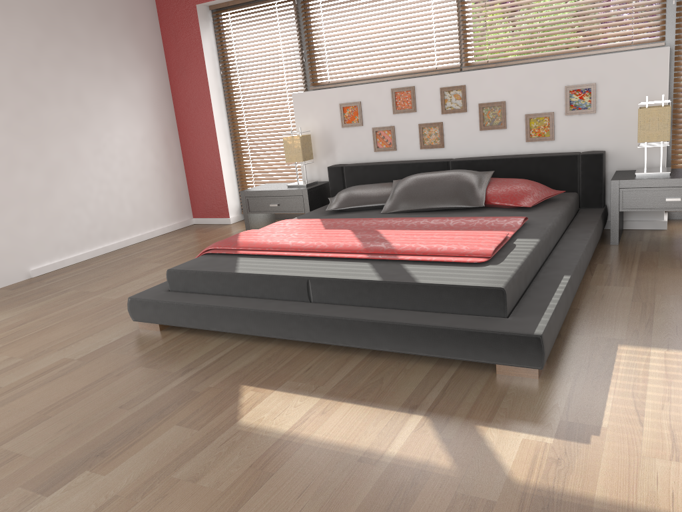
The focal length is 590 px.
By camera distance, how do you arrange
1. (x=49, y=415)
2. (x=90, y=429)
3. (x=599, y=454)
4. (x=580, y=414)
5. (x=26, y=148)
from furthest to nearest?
(x=26, y=148) → (x=49, y=415) → (x=90, y=429) → (x=580, y=414) → (x=599, y=454)

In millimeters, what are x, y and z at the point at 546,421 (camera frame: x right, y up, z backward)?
(679, -547, -1951)

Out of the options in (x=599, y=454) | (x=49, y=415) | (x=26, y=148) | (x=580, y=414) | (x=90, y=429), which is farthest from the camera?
(x=26, y=148)

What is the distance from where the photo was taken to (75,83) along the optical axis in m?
5.01

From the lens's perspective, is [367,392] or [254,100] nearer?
[367,392]

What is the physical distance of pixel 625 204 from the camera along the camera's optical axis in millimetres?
3752

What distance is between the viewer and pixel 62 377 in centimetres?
274

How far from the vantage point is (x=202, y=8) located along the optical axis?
5.60m

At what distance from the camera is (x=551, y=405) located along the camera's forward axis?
204 centimetres

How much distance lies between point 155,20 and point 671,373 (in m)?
5.42

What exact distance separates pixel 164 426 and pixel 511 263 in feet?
5.28

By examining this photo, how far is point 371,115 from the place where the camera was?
488 centimetres

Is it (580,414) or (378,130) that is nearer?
(580,414)

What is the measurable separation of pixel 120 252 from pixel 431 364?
3.71m

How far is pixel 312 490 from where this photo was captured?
5.69 ft

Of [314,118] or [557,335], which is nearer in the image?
[557,335]

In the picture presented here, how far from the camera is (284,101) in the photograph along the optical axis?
563cm

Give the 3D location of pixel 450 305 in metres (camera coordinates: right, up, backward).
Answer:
(0.46, -0.20, -2.46)

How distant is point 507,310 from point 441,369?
36cm

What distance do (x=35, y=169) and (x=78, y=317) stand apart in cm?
176

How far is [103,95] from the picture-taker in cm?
525

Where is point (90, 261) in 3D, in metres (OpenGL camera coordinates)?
(-2.14, -0.05, -5.05)

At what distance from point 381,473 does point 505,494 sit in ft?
1.19
